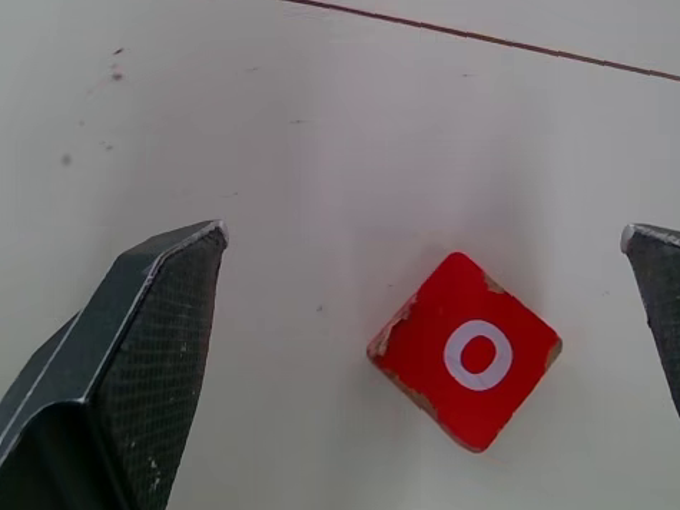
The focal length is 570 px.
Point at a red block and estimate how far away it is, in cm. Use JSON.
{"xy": [464, 347], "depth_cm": 12.1}
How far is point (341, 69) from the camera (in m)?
0.145
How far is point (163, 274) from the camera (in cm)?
7.6
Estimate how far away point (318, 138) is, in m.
0.139
